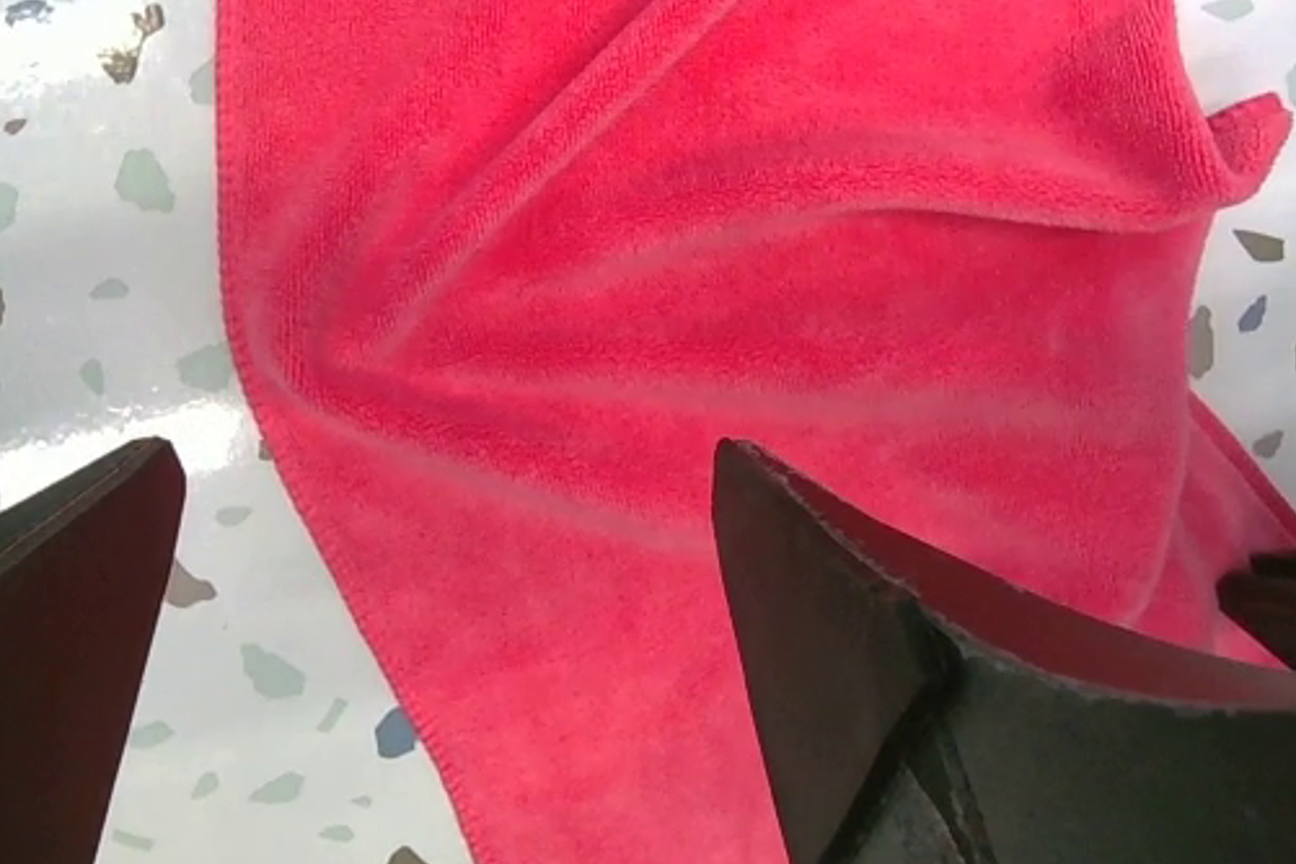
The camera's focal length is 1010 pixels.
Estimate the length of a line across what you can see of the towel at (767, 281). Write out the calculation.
True span ≈ 25.9 cm
Edge pixels: (222, 287), (1190, 277)
Apparent span = √((1190 − 222)² + (287 − 277)²) = 968 px
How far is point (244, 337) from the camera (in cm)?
24.2
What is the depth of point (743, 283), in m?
0.256
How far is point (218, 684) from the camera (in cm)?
25.7
